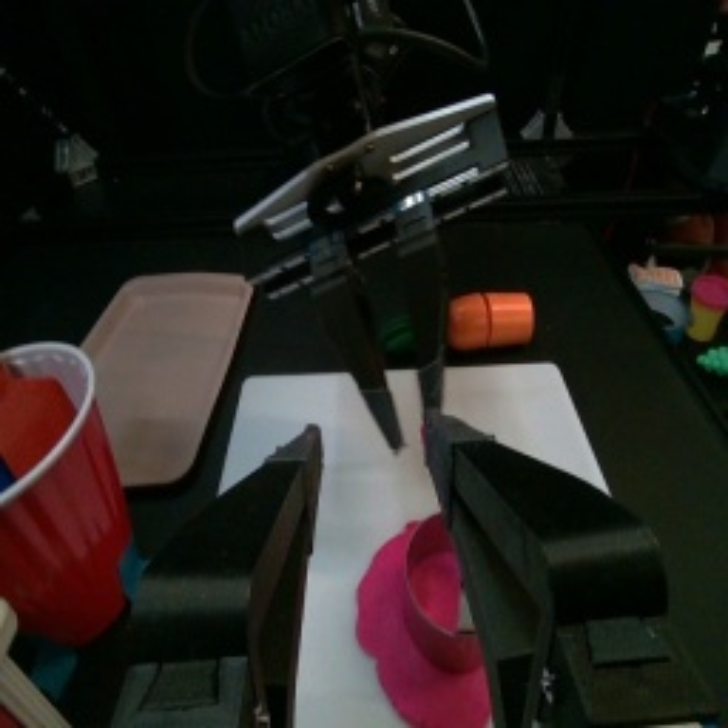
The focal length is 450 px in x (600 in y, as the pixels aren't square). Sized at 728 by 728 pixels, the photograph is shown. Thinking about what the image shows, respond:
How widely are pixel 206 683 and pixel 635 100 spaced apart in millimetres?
777

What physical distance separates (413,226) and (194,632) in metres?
0.178

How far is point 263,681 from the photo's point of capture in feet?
0.257

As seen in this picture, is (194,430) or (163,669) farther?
(194,430)

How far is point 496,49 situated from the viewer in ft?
1.963

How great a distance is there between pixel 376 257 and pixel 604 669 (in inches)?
17.45

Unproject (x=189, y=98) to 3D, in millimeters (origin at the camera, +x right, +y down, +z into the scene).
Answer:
(-259, -297, 643)

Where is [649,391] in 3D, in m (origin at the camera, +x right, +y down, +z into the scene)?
(0.226, 0.013, 0.352)

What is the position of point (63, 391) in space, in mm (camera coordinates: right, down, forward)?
(-168, 9, 244)

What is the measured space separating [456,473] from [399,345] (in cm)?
25.8

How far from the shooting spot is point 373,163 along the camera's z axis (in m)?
0.214

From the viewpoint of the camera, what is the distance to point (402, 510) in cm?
29.4

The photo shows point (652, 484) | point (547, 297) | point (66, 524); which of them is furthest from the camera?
point (547, 297)

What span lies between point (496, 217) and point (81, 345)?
0.458 meters

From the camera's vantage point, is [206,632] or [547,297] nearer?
[206,632]

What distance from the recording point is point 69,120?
2.116ft

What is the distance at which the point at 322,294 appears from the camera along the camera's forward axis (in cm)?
22.8

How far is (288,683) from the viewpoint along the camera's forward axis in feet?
0.325

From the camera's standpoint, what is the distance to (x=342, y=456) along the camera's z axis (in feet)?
1.063

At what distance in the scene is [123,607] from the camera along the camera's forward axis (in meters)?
0.260

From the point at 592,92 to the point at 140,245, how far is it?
634mm

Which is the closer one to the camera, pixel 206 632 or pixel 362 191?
pixel 206 632

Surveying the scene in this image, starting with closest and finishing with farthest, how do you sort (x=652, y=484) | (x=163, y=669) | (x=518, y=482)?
(x=163, y=669), (x=518, y=482), (x=652, y=484)
